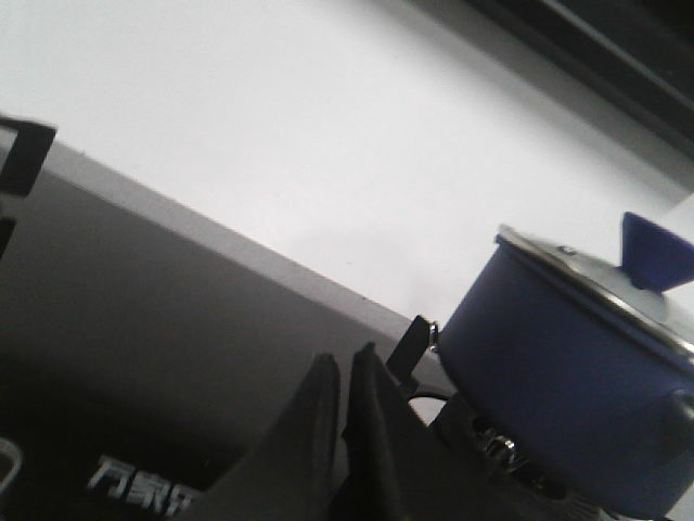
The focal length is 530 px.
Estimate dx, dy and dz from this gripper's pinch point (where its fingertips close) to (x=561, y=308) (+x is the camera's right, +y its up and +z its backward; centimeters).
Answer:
(10.9, -0.2, -15.7)

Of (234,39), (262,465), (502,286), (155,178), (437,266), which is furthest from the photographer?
(437,266)

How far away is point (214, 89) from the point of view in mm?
514

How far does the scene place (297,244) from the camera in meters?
0.569

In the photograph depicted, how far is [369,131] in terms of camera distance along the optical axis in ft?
1.771

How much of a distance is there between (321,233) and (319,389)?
478 millimetres

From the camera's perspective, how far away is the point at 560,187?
57.8 centimetres

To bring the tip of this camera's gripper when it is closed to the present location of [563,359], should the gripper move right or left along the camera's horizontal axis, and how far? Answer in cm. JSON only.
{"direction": "right", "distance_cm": 10.8}

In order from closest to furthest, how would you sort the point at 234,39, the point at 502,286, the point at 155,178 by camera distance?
the point at 502,286 < the point at 234,39 < the point at 155,178

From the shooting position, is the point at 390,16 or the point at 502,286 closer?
the point at 502,286

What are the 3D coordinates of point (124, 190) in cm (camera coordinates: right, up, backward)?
(-20.6, 4.5, -49.5)

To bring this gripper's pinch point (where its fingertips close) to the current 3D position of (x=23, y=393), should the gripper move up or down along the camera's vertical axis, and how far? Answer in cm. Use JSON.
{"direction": "down", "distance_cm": 3.3}

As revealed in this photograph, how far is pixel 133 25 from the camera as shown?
0.491 m

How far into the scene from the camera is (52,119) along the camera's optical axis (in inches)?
20.05

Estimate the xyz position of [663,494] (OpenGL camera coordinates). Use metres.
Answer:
(0.157, -0.127, -0.268)

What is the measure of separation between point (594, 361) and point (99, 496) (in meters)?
0.225

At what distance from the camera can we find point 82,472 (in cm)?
21.0

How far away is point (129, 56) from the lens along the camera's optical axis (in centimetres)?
49.9

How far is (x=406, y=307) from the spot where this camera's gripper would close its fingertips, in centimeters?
49.4

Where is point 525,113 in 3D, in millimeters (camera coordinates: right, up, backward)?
(182, 128, -550)

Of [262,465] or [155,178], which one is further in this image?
[155,178]

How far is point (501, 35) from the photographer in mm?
524

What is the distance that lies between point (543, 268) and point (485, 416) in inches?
3.40

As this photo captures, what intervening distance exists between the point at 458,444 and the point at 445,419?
2.6cm

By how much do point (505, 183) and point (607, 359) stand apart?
33.6cm

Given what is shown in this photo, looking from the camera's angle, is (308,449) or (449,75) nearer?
(308,449)

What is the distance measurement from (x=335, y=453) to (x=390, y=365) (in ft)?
1.070
